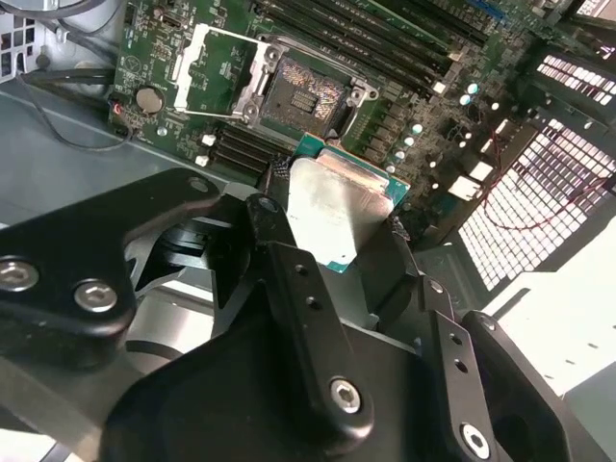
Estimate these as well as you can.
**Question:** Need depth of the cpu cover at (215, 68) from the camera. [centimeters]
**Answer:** 29.3

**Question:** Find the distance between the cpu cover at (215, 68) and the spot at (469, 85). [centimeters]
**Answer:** 19.5

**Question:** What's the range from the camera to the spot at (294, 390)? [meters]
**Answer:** 0.063

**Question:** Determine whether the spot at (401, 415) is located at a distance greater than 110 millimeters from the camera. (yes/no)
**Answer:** no

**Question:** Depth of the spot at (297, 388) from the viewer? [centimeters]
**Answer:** 6.3

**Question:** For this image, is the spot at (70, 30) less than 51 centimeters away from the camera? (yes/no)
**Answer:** yes

